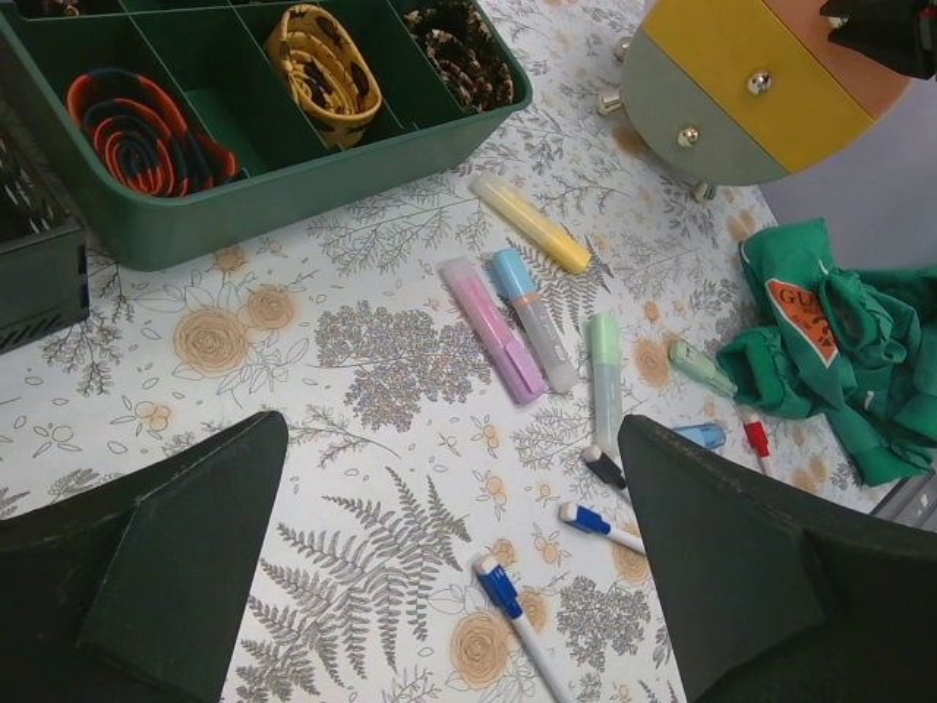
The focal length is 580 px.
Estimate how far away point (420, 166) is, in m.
0.41
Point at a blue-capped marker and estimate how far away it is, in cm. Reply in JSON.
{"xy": [489, 570], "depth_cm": 34.8}
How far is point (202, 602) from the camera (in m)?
0.10
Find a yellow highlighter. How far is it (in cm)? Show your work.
Location: (545, 233)
Edges: (478, 177), (586, 267)
Span in pixels = √((586 − 478)² + (267 − 177)²) = 141 px
Real span ≈ 11.7 cm
Distance from the camera = focal length × real span / span in pixels = 580 × 11.7 / 141 = 48.1 cm
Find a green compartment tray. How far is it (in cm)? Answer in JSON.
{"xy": [199, 50], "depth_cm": 34.1}
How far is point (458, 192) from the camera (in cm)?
46.5
